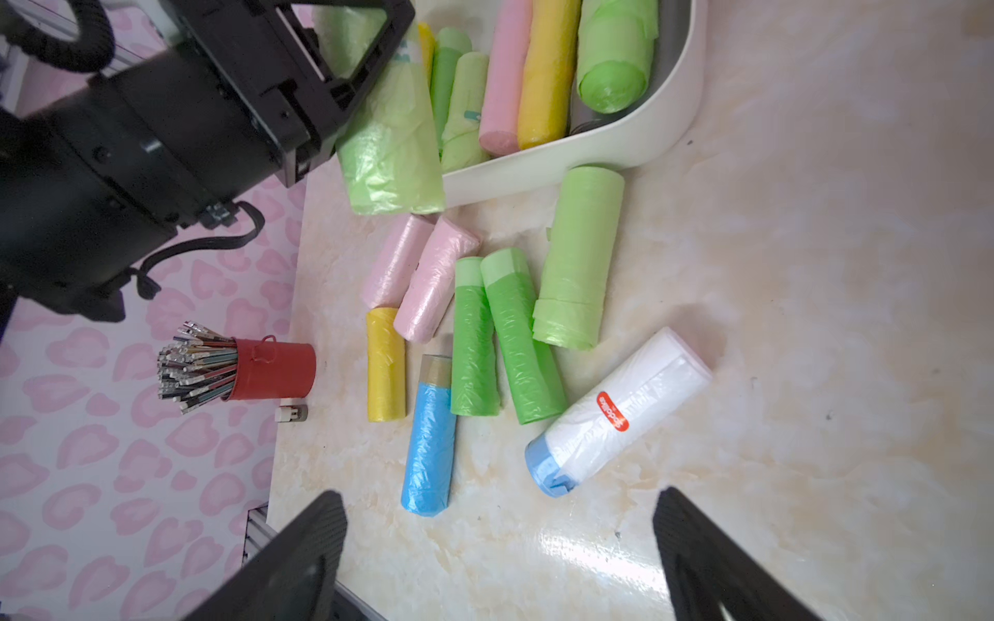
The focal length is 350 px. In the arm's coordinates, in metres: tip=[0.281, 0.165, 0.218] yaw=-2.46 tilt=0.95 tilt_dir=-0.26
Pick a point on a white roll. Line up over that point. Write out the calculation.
White roll: pixel (617, 409)
Spot straight below the gripper: (677, 448)
Offset right in the picture ≈ -0.025 m
Offset up in the picture ≈ 0.026 m
Picture right, in the arm's axes = (cos(yaw), sin(yaw)) = (cos(-2.46), sin(-2.46)) = (-0.777, -0.630)
Picture up, in the arm's axes = (-sin(yaw), cos(yaw)) = (0.630, -0.777)
Move = offset right * picture right + offset up * picture up = -0.025 * (-0.777, -0.630) + 0.026 * (0.630, -0.777) = (0.036, -0.004) m
Goal = tip + move = (0.281, 0.165) + (0.036, -0.004) = (0.317, 0.161) m
Distance to move = sqrt(0.036^2 + (-0.004)^2) = 0.036 m
Lined up already (within 0.02 m)? 0.036 >= 0.02, so no
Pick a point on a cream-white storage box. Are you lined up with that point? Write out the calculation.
Cream-white storage box: pixel (672, 122)
Spot straight below the gripper: (677, 448)
Offset right in the picture ≈ 0.032 m
Offset up in the picture ≈ 0.208 m
Picture right, in the arm's axes = (cos(yaw), sin(yaw)) = (cos(-2.46), sin(-2.46)) = (-0.777, -0.630)
Picture up, in the arm's axes = (-sin(yaw), cos(yaw)) = (0.630, -0.777)
Move = offset right * picture right + offset up * picture up = 0.032 * (-0.777, -0.630) + 0.208 * (0.630, -0.777) = (0.106, -0.182) m
Goal = tip + move = (0.281, 0.165) + (0.106, -0.182) = (0.387, -0.017) m
Distance to move = sqrt(0.106^2 + (-0.182)^2) = 0.211 m
Lined up (within 0.02 m)? 0.211 >= 0.02, so no
